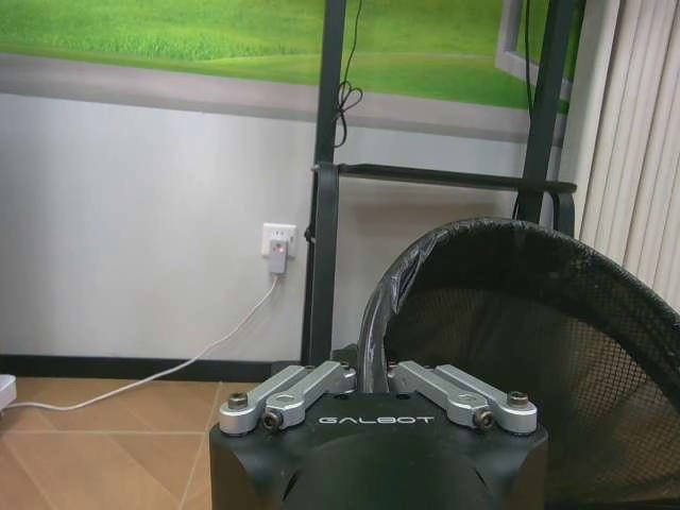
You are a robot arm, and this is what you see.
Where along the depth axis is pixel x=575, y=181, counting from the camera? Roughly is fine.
40 inches
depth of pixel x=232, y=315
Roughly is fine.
44 inches
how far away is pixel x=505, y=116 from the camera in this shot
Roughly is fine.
43 inches
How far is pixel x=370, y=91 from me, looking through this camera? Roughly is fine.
41 inches
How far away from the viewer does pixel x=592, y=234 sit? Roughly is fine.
40 inches
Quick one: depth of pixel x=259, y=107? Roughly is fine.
40 inches
